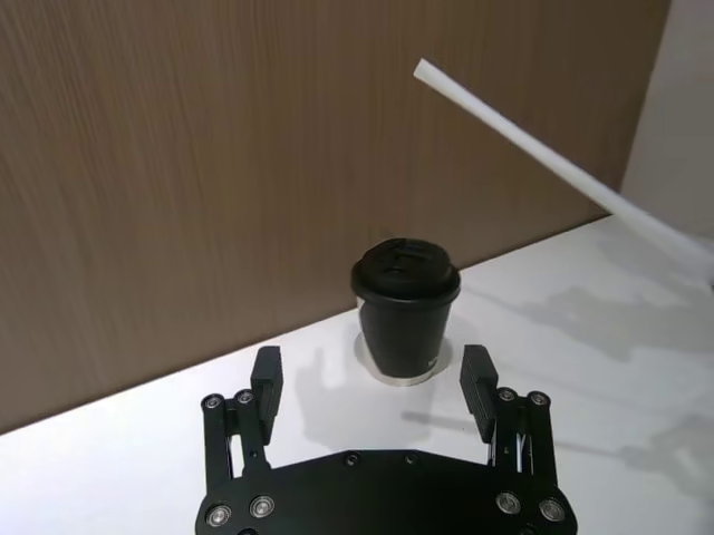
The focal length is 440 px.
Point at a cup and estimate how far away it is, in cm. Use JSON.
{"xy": [405, 308], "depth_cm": 33.1}
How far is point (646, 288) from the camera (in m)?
0.471
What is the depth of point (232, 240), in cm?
37.4
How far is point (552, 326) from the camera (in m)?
0.422
